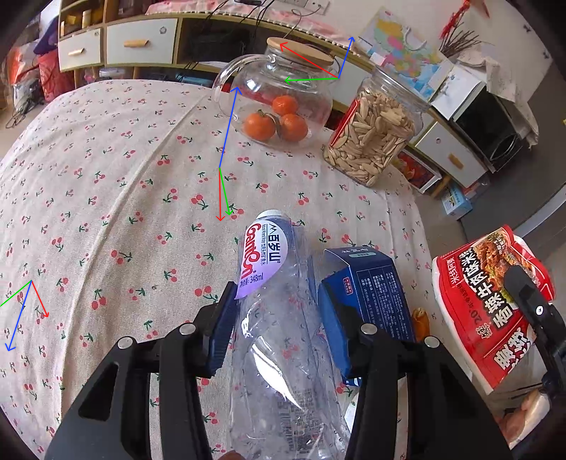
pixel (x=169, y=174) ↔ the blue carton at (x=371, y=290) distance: 21.8 centimeters
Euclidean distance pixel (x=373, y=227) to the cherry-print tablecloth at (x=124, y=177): 28.9 centimeters
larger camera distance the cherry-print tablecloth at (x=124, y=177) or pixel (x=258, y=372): The cherry-print tablecloth at (x=124, y=177)
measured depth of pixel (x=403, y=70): 61.7 centimeters
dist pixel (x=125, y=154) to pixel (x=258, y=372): 24.4 centimeters
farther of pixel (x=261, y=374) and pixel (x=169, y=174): Pixel (x=169, y=174)
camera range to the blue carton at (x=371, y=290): 16.0 centimeters
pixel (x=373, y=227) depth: 25.3 centimeters
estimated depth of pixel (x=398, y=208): 29.1 centimeters
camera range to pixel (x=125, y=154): 18.7 centimeters
